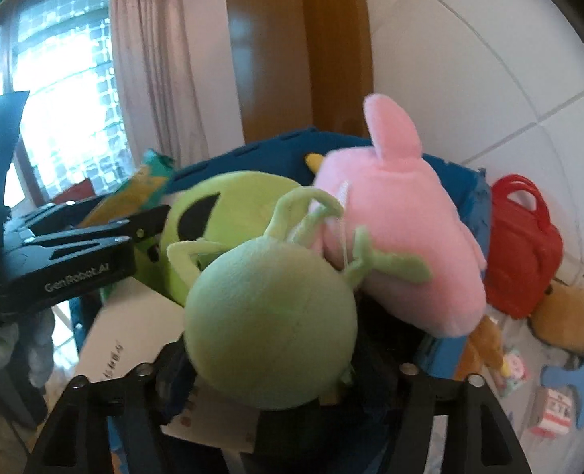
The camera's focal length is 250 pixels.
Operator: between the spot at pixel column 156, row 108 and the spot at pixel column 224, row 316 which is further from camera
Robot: the spot at pixel column 156, row 108
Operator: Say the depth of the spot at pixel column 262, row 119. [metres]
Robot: 0.664 m
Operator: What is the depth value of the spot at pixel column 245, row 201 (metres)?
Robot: 0.130 m
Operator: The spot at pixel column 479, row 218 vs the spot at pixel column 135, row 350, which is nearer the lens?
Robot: the spot at pixel column 135, row 350
